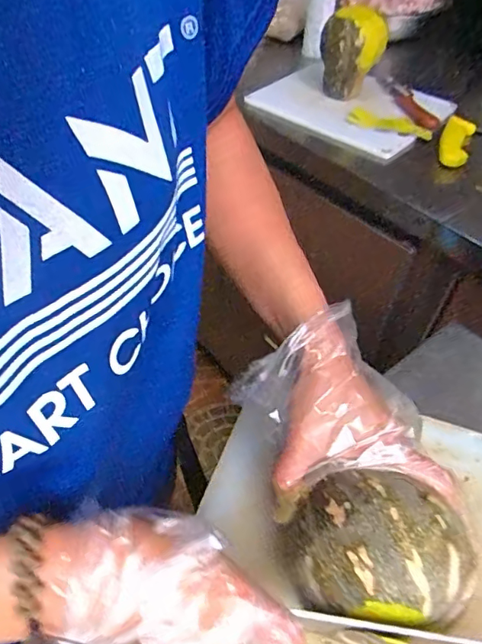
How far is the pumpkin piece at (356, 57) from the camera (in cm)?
76.8
